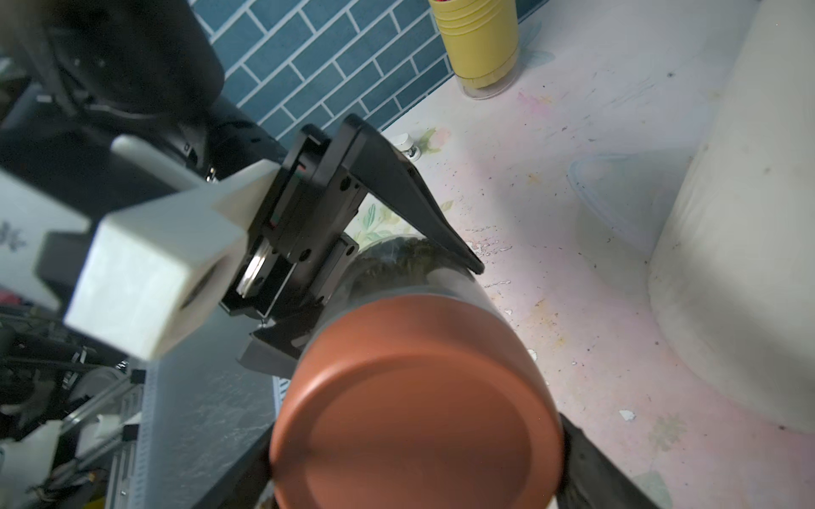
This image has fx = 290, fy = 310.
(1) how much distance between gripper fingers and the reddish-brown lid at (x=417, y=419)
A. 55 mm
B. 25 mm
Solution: B
